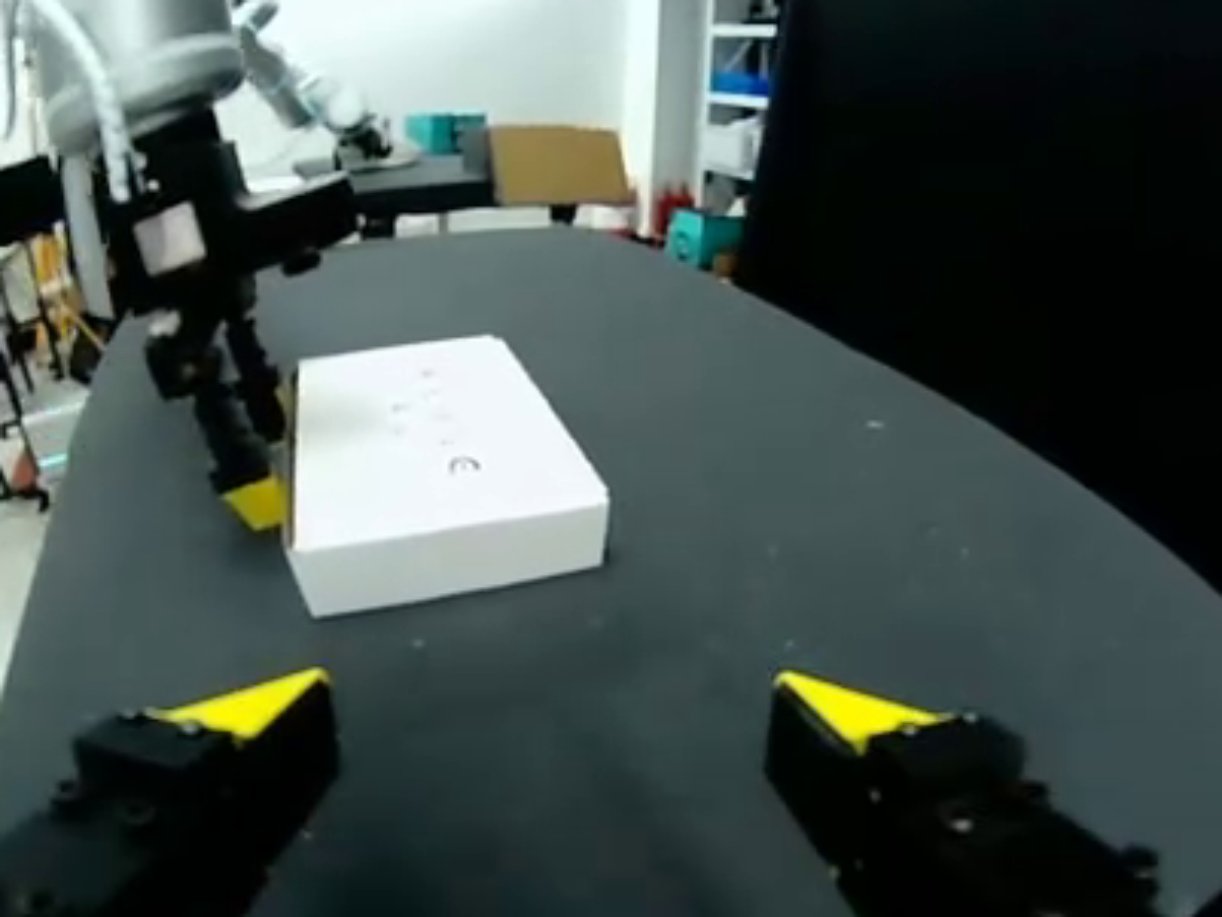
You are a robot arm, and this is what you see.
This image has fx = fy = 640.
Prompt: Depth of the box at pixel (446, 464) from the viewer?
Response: 30.1 cm from the camera.

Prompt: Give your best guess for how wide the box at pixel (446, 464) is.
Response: Around 14.2 cm, I'd say.

